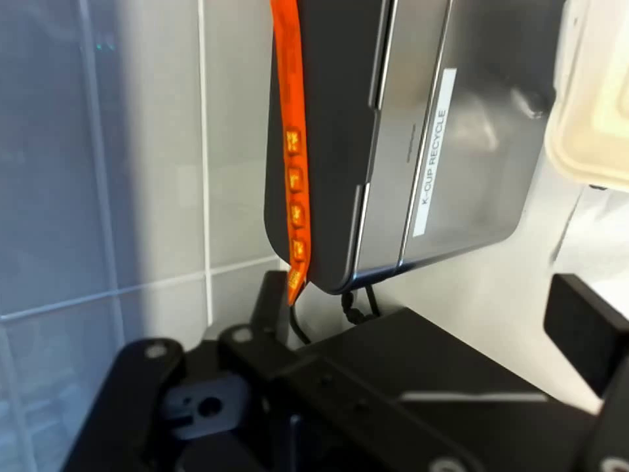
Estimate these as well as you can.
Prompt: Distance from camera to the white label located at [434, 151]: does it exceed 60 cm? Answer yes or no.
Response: No

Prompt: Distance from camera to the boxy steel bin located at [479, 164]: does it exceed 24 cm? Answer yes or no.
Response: Yes

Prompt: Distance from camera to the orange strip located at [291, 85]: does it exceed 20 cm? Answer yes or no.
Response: Yes

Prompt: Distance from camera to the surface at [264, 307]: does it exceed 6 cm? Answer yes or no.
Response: Yes

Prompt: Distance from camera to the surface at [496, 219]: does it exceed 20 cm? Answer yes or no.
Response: Yes

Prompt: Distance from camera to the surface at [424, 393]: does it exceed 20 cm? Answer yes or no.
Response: Yes

